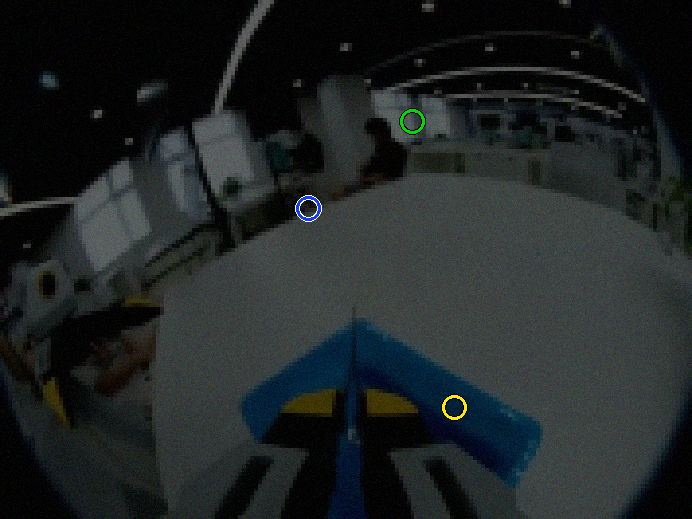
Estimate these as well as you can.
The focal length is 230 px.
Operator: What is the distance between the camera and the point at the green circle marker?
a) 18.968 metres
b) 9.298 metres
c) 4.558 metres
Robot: c)
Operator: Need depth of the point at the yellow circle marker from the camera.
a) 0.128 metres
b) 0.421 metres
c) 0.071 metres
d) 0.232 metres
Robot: a)
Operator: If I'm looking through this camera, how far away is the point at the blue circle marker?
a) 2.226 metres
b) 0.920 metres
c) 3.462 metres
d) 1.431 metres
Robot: a)
